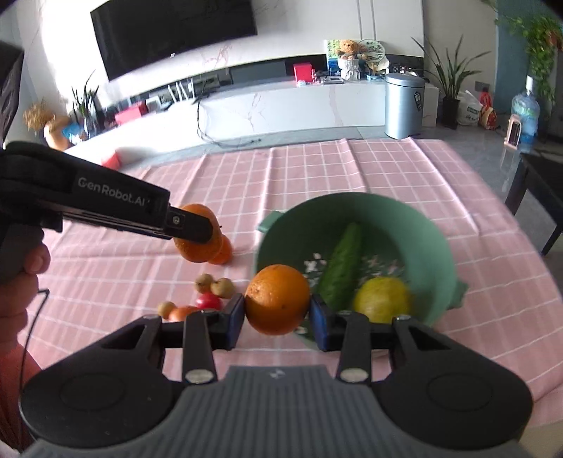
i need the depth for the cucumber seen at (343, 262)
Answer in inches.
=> Along the camera's viewing axis, the cucumber seen at (343, 262) is 10.9 in out.
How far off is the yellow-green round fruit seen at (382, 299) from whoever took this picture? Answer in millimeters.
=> The yellow-green round fruit seen at (382, 299) is at a depth of 221 mm.
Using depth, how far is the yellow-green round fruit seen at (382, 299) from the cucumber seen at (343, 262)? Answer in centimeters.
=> The straight-line distance between the yellow-green round fruit seen at (382, 299) and the cucumber seen at (343, 262) is 6.7 cm.
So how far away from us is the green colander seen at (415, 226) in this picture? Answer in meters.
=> The estimated depth of the green colander seen at (415, 226) from the camera is 0.271 m.
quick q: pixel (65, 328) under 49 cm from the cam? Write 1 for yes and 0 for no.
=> 1
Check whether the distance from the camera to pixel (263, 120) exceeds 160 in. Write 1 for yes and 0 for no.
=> 0
